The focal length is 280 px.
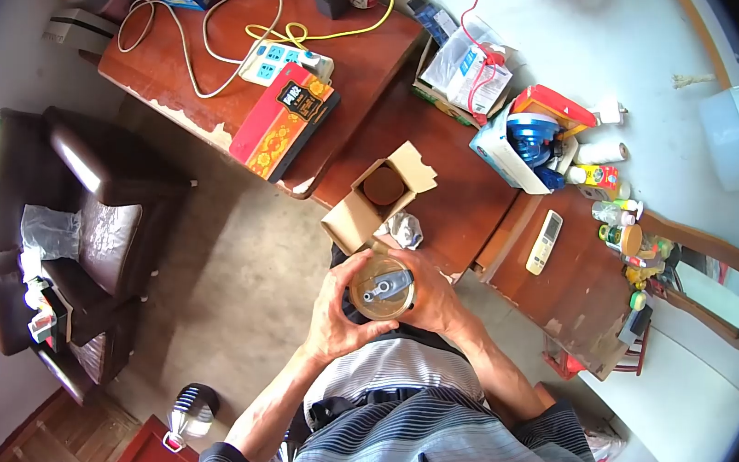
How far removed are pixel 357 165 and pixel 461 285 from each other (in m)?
0.979

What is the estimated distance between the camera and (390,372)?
1.295 ft

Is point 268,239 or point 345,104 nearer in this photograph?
point 345,104

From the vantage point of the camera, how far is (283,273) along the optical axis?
4.322 ft

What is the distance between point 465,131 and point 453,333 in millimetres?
515

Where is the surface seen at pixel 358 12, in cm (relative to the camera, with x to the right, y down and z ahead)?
(-1.4, -49.8, 50.4)

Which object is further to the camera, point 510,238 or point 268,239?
point 268,239

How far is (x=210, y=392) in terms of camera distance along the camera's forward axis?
1330 millimetres

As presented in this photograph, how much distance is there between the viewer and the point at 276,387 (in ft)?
1.136

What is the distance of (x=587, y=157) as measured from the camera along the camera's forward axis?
51.3 cm

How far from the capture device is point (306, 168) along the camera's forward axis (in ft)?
1.891

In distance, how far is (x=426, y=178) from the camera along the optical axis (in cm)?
45.9

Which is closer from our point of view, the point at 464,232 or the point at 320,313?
the point at 320,313

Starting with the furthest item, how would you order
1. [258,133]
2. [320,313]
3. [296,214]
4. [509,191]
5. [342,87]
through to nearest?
[296,214] → [509,191] → [342,87] → [258,133] → [320,313]

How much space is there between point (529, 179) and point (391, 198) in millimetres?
323

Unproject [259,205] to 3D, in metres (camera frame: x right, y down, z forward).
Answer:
(-0.525, -0.124, 1.283)

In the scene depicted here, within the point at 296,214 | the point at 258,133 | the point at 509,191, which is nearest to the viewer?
the point at 258,133

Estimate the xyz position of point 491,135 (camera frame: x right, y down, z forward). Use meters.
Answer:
(0.274, -0.213, 0.566)

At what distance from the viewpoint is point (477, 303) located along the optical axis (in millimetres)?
1457

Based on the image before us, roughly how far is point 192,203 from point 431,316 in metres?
1.316

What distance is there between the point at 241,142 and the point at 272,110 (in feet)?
0.289

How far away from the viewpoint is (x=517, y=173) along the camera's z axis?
56.9 centimetres

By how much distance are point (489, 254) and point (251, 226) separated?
106.2 centimetres
